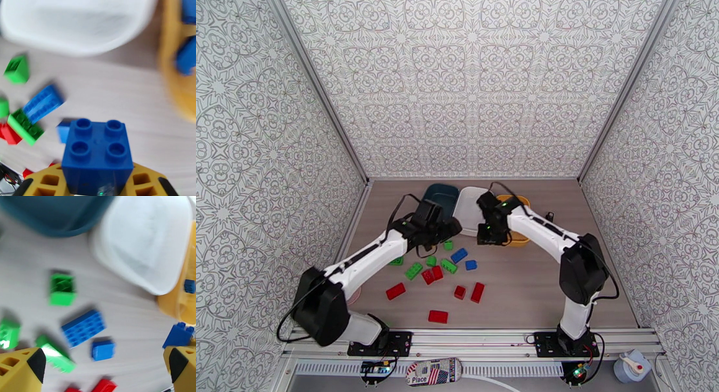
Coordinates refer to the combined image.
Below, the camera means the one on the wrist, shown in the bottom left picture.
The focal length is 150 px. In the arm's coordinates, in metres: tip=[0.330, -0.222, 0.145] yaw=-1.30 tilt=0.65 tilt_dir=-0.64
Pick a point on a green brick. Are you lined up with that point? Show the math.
Green brick: pixel (61, 288)
Spot straight below the gripper: (54, 315)
Offset right in the picture ~ 0.006 m
Offset up in the picture ~ 0.040 m
Picture right, in the arm's axes = (cos(yaw), sin(yaw)) = (cos(-1.30), sin(-1.30)) = (0.267, -0.964)
Picture up, in the arm's axes = (-sin(yaw), cos(yaw)) = (0.964, 0.267)
Move = offset right * picture right + offset up * picture up = 0.006 * (0.267, -0.964) + 0.040 * (0.964, 0.267) = (0.040, 0.005) m
Target = tip + move = (0.330, -0.222) + (0.040, 0.005) = (0.370, -0.217) m
Length of the move = sqrt(0.040**2 + 0.005**2) = 0.040 m
Lined up (within 0.02 m)? 0.040 >= 0.02, so no
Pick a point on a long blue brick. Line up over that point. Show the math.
Long blue brick: pixel (83, 327)
Spot straight below the gripper: (54, 315)
Offset right in the picture ~ 0.036 m
Offset up in the picture ~ -0.018 m
Picture right, in the arm's axes = (cos(yaw), sin(yaw)) = (cos(-1.30), sin(-1.30)) = (0.267, -0.964)
Picture up, in the arm's axes = (-sin(yaw), cos(yaw)) = (0.964, 0.267)
Move = offset right * picture right + offset up * picture up = 0.036 * (0.267, -0.964) + (-0.018) * (0.964, 0.267) = (-0.008, -0.040) m
Target = tip + move = (0.330, -0.222) + (-0.008, -0.040) = (0.322, -0.262) m
Length of the move = sqrt((-0.008)**2 + (-0.040)**2) = 0.041 m
Lined up already (within 0.02 m)? 0.041 >= 0.02, so no
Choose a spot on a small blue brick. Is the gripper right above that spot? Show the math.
Small blue brick: pixel (102, 349)
Spot straight below the gripper: (54, 315)
Offset right in the picture ~ 0.072 m
Offset up in the picture ~ -0.067 m
Picture right, in the arm's axes = (cos(yaw), sin(yaw)) = (cos(-1.30), sin(-1.30)) = (0.267, -0.964)
Picture up, in the arm's axes = (-sin(yaw), cos(yaw)) = (0.964, 0.267)
Move = offset right * picture right + offset up * picture up = 0.072 * (0.267, -0.964) + (-0.067) * (0.964, 0.267) = (-0.045, -0.087) m
Target = tip + move = (0.330, -0.222) + (-0.045, -0.087) = (0.285, -0.309) m
Length of the move = sqrt((-0.045)**2 + (-0.087)**2) = 0.098 m
Lined up (within 0.02 m)? 0.098 >= 0.02, so no
